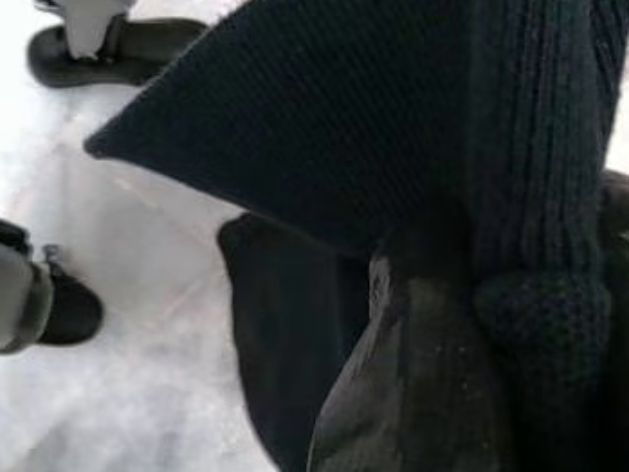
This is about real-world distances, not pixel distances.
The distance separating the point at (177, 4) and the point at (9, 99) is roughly 19.4 cm.
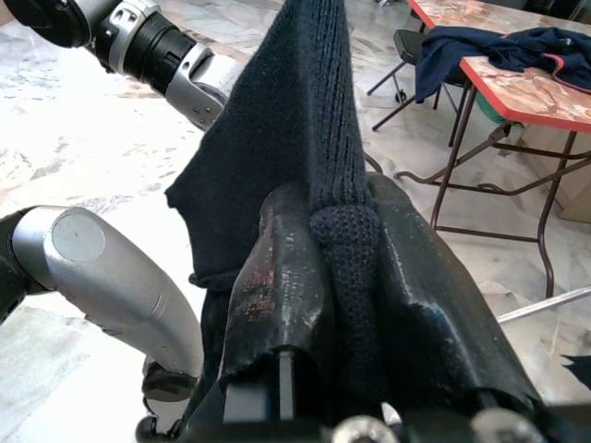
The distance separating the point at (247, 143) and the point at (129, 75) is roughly 23.8 cm.
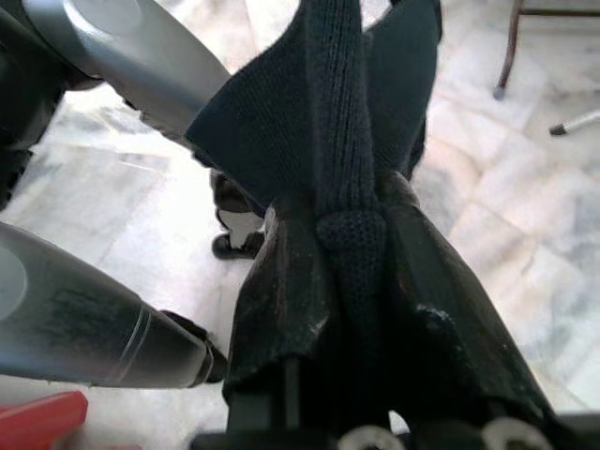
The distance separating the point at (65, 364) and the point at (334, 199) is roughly 29.9 cm.
